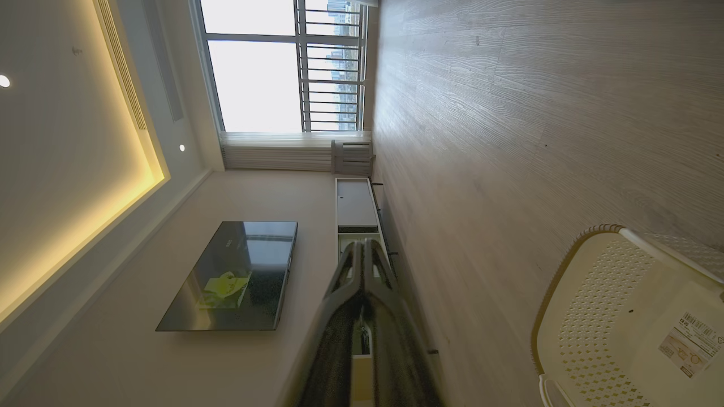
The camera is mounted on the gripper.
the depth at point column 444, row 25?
around 1.26 m
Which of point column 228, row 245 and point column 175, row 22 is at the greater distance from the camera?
point column 175, row 22
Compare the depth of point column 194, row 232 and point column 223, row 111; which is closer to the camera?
point column 194, row 232
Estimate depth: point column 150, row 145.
around 3.07 m
